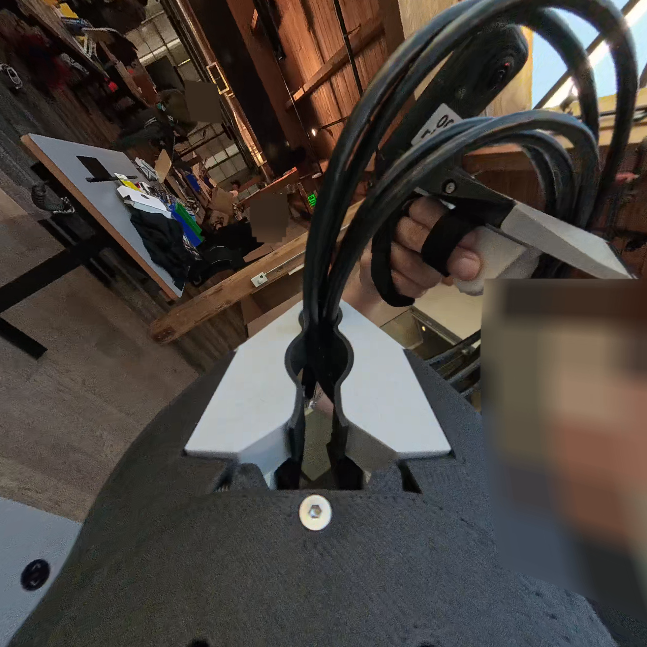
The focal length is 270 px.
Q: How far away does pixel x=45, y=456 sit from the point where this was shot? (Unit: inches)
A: 45.4 inches.
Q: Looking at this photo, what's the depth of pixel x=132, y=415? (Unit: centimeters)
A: 170.6 centimeters.
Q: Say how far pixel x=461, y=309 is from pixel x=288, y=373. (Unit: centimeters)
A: 315.6 centimeters.
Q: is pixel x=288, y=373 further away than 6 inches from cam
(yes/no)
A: No.
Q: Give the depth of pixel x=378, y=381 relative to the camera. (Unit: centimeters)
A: 8.3 centimeters.
